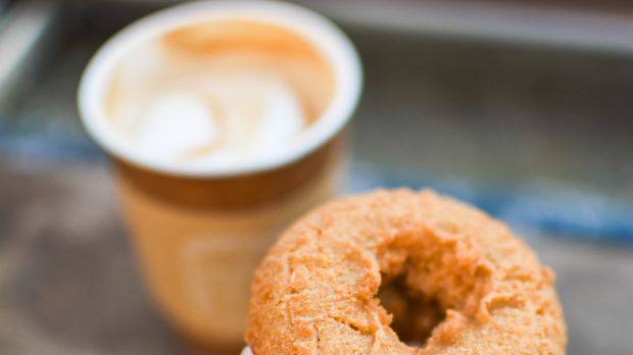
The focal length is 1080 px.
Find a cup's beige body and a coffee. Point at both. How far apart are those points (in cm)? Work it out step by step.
Cup's beige body: pixel (217, 236), depth ≈ 32.2 cm
Coffee: pixel (217, 93), depth ≈ 35.2 cm
Gap across the image ≈ 4.7 cm
Depth gap = 35.2 − 32.2 = 3.0 cm
Straight-line distance = √(gap across the image² + depth gap²) = √(4.7² + 3.0²) = 5.6 cm
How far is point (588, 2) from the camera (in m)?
0.452
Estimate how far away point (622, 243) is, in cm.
41.1
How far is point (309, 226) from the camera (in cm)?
26.9
